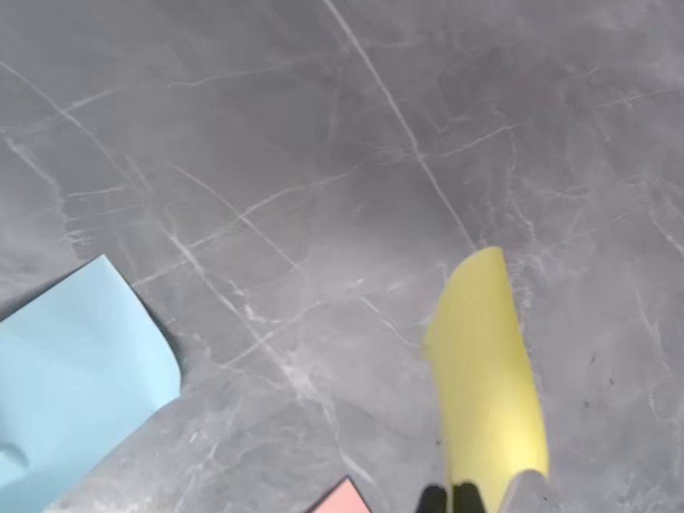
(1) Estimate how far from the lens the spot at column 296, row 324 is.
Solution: Roughly 0.212 metres.
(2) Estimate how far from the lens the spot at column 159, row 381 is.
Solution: Roughly 0.197 metres.
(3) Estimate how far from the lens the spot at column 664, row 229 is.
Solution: Roughly 0.283 metres.
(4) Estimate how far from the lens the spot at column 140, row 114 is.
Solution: Roughly 0.184 metres.
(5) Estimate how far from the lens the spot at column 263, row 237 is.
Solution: Roughly 0.203 metres.
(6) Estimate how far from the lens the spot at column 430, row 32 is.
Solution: Roughly 0.215 metres.
